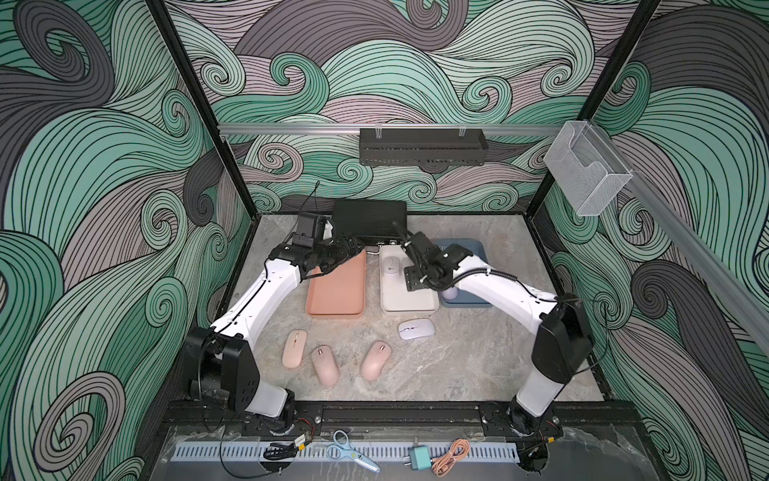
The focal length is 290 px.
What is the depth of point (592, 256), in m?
0.925
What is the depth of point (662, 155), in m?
0.694
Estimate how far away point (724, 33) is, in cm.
57.2
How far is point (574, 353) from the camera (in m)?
0.470
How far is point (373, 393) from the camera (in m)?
0.796
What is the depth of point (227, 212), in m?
1.084
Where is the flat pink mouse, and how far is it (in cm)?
(295, 346), 85.8 cm
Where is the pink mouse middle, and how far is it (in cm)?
(324, 359), 82.6 cm
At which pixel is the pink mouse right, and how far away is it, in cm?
(372, 366), 82.2 cm
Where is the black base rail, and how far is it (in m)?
(175, 415), 0.760 m
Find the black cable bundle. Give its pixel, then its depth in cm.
(277, 450), 73.6 cm
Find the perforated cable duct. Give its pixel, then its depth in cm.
(480, 452), 71.0 cm
